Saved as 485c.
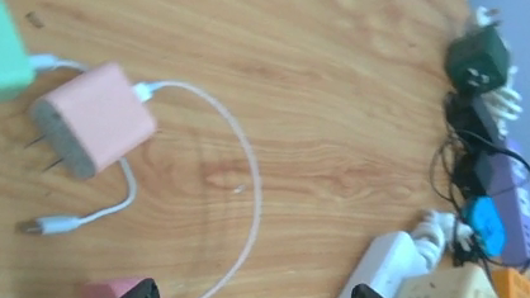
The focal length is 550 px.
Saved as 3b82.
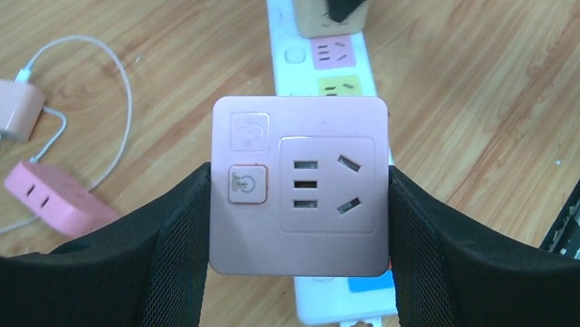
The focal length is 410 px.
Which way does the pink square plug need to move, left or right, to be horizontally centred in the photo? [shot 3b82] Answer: right
